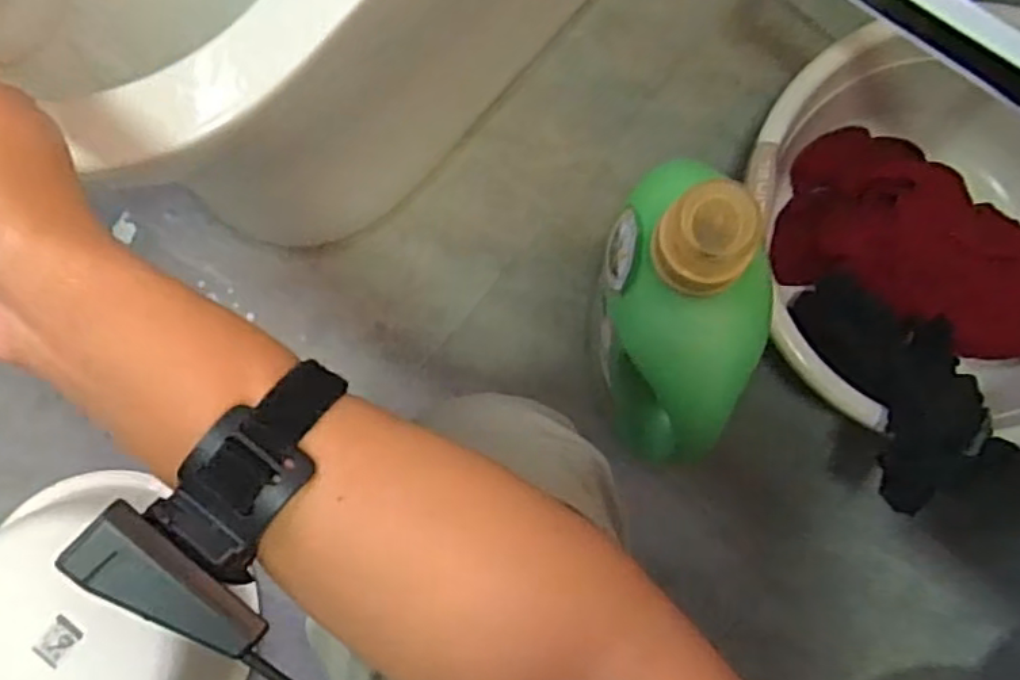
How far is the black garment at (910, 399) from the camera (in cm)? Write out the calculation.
Edge pixels: (833, 273), (941, 491)
Physical size ~ 20.4 cm
Size in pixels = sqrt((941 - 833)**2 + (491 - 273)**2) = 243 px
Focal length ~ 800 px
Depth = focal length * physical size / size in pixels = 800 * 20.4 / 243 = 67.2 cm
